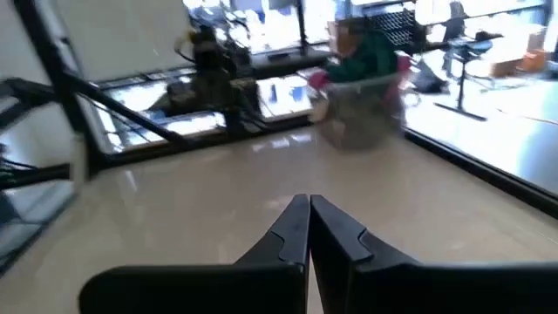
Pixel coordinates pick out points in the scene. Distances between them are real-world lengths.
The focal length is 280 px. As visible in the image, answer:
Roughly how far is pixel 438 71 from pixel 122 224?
3.996 meters

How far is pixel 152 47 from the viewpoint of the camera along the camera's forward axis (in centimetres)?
250.0

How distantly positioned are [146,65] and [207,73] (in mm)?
2383

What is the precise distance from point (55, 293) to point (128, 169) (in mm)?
368

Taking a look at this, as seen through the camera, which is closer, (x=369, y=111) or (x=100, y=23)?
(x=369, y=111)

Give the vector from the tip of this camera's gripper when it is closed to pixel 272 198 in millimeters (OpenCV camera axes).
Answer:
(-30, 48, 367)

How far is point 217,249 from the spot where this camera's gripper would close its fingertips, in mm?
305

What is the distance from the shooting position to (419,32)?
2.284 m

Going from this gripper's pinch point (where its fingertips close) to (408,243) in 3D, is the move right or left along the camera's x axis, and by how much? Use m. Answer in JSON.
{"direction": "right", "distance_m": 0.141}

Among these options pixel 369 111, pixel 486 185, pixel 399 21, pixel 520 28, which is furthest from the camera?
pixel 520 28

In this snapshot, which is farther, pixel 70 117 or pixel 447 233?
pixel 70 117

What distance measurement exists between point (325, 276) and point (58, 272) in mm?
447

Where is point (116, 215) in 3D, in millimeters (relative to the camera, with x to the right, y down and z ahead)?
(-291, 97, 489)

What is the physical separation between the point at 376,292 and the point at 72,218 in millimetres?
602

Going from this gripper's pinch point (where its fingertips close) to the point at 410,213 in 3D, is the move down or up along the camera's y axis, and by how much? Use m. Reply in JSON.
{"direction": "down", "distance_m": 0.058}

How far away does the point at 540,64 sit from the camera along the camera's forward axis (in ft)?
10.852

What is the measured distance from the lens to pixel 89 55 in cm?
241.6

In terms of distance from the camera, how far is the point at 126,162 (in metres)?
0.699

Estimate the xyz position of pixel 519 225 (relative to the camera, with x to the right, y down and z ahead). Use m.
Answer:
(0.291, 0.083, 0.350)

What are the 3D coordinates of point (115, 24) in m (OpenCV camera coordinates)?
(-1.425, -1.128, 2.375)

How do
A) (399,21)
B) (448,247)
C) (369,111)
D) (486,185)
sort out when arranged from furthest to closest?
(399,21), (369,111), (486,185), (448,247)

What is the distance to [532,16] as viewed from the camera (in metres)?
3.123

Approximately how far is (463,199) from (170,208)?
462 mm

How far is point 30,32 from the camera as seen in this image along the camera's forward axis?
57.3 cm

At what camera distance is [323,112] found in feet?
1.960

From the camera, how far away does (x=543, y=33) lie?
3187mm

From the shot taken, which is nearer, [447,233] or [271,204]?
[447,233]
